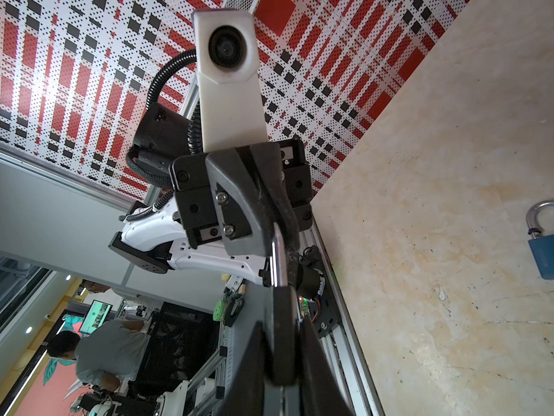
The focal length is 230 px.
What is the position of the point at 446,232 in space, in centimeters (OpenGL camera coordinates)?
(25.4, -3.3, -34.8)

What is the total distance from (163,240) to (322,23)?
560mm

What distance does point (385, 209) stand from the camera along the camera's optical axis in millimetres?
461

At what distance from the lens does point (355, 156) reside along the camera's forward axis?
0.62 meters

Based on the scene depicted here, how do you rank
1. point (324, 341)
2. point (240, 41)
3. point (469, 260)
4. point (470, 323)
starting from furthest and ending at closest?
point (324, 341)
point (469, 260)
point (470, 323)
point (240, 41)

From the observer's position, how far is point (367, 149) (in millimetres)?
581

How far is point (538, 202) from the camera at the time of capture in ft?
0.89

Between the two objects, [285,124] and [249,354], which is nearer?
[249,354]

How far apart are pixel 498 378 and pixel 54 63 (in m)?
0.92

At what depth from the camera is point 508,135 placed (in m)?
0.33

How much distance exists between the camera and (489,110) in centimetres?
36.1

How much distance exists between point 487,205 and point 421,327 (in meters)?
0.18

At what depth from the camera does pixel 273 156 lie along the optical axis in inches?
5.67

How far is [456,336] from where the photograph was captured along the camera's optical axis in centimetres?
29.1

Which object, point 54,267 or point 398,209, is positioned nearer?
point 398,209

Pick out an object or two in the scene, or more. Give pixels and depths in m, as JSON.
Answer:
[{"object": "small dark block", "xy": [281, 324], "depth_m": 0.081}]

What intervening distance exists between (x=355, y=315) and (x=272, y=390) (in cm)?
40.3

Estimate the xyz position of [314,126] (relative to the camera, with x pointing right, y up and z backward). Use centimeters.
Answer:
(10.7, 21.8, -66.3)
